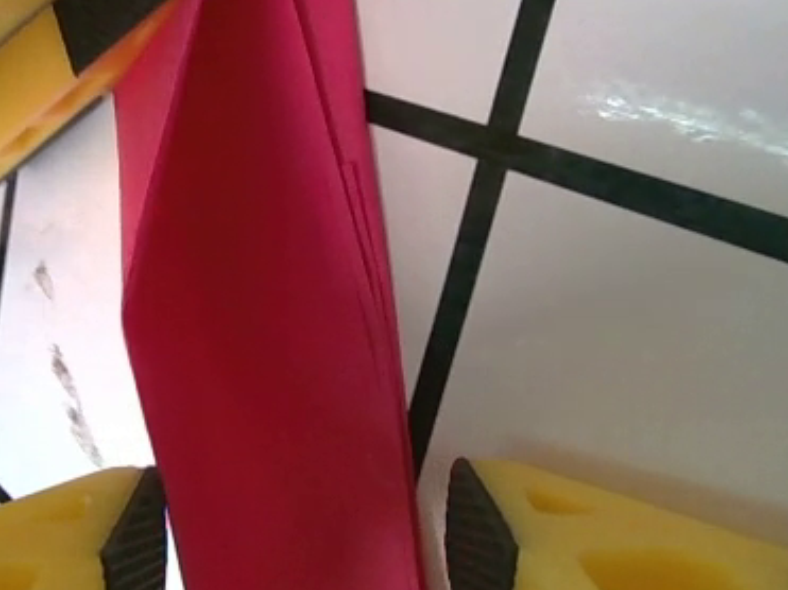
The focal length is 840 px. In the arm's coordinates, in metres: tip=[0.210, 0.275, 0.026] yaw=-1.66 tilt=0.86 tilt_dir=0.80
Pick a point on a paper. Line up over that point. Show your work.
Paper: at (258, 285)
Going straight down, the gripper lands at: (390, 474)
Error right in the image ≈ -0.018 m
Error up in the image ≈ 0.023 m
Image right, in the arm's axes = (cos(yaw), sin(yaw)) = (cos(-1.66), sin(-1.66)) = (-0.089, -0.996)
Image up, in the arm's axes = (-sin(yaw), cos(yaw)) = (0.996, -0.089)
Move = error right · image right + error up · image up = -0.018 · (-0.089, -0.996) + 0.023 · (0.996, -0.089) = (0.025, 0.016) m
Goal = tip + move = (0.210, 0.275) + (0.025, 0.016) = (0.235, 0.291) m
Length of the move = √(0.025² + 0.016²) = 0.030 m
Lined up before moving (within 0.02 m)? 0.030 ≥ 0.02, so no
